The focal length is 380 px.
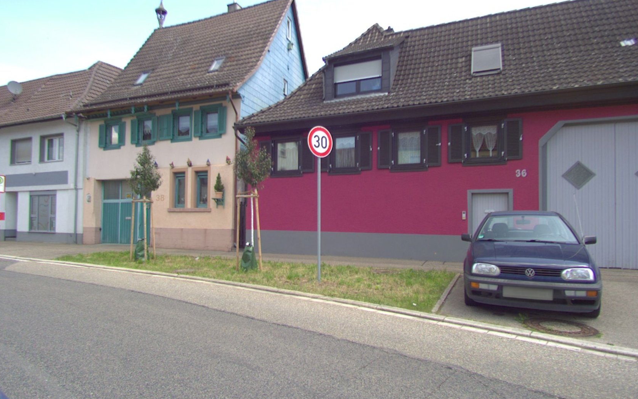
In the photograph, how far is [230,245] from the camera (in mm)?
14096

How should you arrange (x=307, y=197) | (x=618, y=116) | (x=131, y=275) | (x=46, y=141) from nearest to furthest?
(x=131, y=275)
(x=618, y=116)
(x=307, y=197)
(x=46, y=141)

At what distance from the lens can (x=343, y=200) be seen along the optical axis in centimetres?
1249

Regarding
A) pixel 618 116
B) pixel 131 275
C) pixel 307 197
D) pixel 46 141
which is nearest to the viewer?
pixel 131 275

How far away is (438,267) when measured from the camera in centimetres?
1006

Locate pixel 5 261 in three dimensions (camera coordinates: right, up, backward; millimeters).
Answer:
(-10223, -1972, -11902)

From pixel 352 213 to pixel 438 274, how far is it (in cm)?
406

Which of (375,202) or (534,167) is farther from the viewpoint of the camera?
(375,202)

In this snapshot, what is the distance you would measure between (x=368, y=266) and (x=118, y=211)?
12559mm

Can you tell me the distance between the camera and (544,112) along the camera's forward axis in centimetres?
1046

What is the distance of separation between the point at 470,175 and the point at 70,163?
17.6 m

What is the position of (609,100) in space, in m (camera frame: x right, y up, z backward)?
(7.11, 2.36, -9.79)

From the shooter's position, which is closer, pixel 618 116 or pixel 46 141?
pixel 618 116

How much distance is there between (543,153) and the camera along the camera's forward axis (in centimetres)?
1042

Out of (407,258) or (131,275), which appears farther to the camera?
(407,258)

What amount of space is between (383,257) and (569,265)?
7182mm

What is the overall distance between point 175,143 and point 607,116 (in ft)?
46.9

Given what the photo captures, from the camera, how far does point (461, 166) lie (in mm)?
11177

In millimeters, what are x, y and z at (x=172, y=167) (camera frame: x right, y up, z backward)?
(-6001, 1293, -15425)

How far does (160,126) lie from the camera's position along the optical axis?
15.8 meters

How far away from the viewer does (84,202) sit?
685 inches

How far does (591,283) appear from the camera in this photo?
481cm

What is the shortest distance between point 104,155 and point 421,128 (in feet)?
46.2
